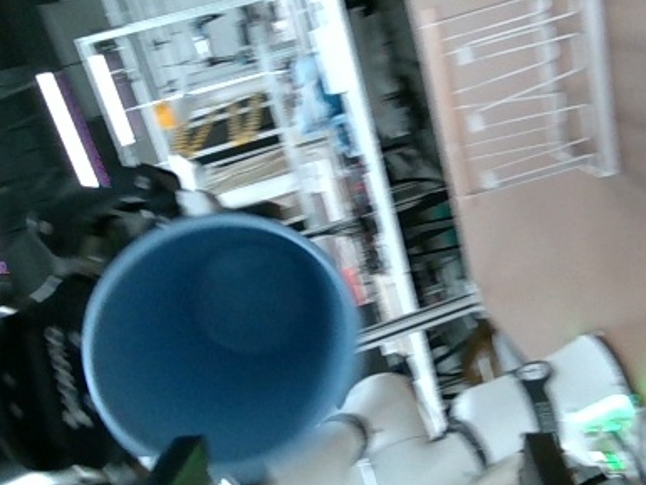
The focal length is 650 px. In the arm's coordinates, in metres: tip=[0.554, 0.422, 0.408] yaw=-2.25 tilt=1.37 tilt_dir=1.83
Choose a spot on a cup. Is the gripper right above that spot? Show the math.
Cup: at (217, 339)
Spot straight below the gripper: right of the image
Offset right in the image ~ -0.059 m
Offset up in the image ~ -0.036 m
Image right, in the arm's axes = (cos(yaw), sin(yaw)) = (cos(-2.25), sin(-2.25)) = (-0.628, -0.778)
Image up, in the arm's axes = (-sin(yaw), cos(yaw)) = (0.778, -0.628)
Move = offset right * image right + offset up * image up = -0.059 * (-0.628, -0.778) + (-0.036) * (0.778, -0.628) = (0.009, 0.069) m
New position = tip + move = (0.554, 0.422) + (0.009, 0.069) = (0.563, 0.491) m
Length of the move = sqrt(0.009**2 + 0.069**2) = 0.070 m
Lined up (within 0.02 m)? 0.070 >= 0.02, so no
